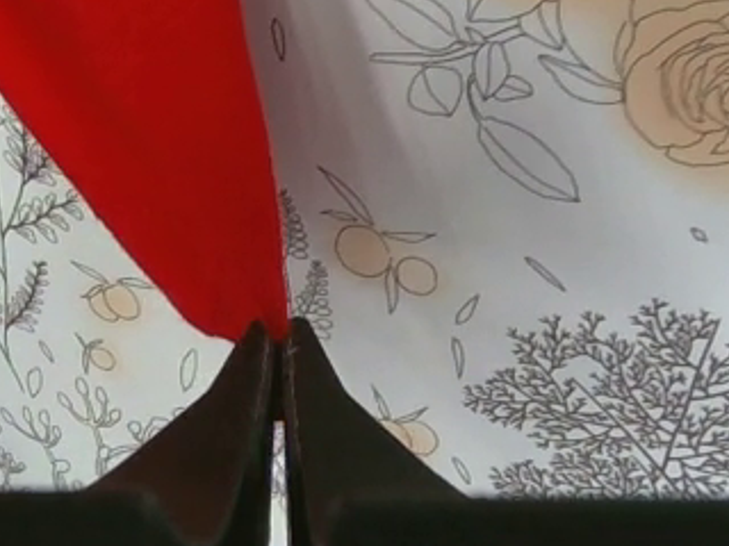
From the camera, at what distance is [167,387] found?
20.8cm

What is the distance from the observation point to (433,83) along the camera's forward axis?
0.477 feet

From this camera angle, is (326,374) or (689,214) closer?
(326,374)

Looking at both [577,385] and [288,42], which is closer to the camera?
[288,42]

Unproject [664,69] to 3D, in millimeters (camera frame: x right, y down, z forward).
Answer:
(44, -30, 134)

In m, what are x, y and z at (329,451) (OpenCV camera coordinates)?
(-0.004, 0.018, 0.090)

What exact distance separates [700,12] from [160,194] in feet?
0.308

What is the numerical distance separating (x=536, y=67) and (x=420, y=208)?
3.3 centimetres

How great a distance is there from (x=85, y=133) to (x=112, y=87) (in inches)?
0.53

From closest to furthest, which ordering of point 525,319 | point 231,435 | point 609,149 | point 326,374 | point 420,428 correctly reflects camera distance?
point 231,435, point 326,374, point 609,149, point 525,319, point 420,428

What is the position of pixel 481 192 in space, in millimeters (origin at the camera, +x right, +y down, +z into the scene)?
(20, -14, 155)

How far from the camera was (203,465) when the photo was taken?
0.086 m

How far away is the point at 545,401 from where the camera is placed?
0.177 m

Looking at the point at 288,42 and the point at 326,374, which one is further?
the point at 288,42

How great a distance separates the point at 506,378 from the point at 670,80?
0.218ft

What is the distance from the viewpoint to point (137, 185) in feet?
0.536

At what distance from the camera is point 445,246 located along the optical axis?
16.3 cm

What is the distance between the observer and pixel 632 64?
135 millimetres

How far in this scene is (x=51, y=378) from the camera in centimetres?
21.8

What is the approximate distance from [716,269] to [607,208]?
0.067ft

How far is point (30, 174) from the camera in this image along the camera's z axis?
0.181m

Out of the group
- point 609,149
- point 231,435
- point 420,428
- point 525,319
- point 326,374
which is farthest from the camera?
point 420,428

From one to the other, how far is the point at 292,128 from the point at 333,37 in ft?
0.064
